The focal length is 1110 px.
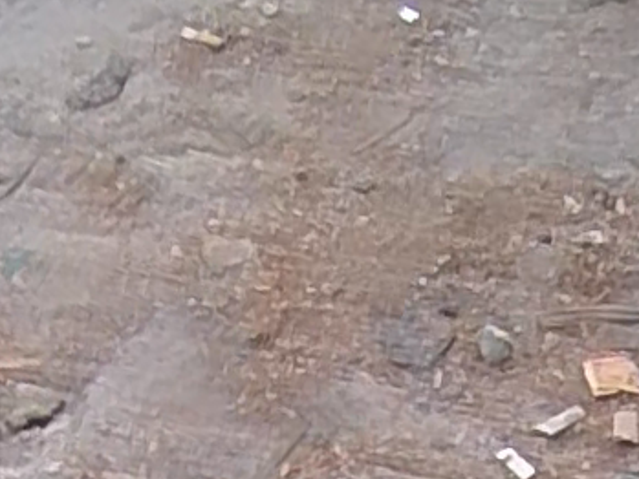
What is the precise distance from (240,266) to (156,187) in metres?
0.093

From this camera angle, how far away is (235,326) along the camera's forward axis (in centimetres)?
73.1

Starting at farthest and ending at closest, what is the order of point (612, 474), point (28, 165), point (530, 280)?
1. point (28, 165)
2. point (530, 280)
3. point (612, 474)

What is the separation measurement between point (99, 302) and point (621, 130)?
41.6 cm

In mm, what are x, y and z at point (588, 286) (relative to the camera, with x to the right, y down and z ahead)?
(183, 32, 748)

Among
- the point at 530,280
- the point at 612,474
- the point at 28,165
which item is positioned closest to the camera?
the point at 612,474

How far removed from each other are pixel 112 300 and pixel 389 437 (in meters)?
0.210

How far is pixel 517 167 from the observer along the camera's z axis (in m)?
0.828

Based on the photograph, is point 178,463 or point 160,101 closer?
point 178,463

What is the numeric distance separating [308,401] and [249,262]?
0.118 meters

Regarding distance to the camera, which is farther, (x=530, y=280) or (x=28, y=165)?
(x=28, y=165)

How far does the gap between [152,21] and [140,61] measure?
0.039 metres

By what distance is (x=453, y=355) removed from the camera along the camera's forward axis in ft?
2.375

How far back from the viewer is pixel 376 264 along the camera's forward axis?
0.770m

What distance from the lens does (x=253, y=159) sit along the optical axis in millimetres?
816

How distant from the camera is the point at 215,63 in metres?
0.861

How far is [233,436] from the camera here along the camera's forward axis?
2.233 ft

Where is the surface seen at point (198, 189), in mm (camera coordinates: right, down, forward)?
(-85, -35, 801)

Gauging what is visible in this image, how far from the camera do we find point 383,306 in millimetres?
744

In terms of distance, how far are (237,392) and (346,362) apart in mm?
74

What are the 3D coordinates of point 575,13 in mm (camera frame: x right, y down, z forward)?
(209, -183, 920)

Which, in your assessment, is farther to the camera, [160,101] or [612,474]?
[160,101]

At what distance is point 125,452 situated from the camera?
2.217ft
